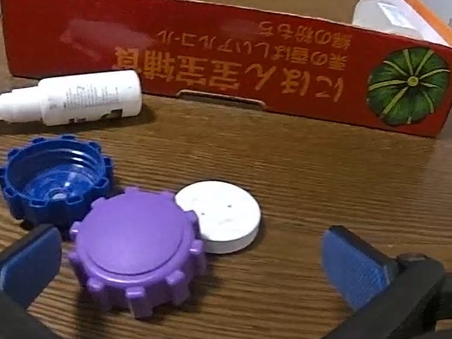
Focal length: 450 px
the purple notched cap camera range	159 mm
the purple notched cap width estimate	51 mm
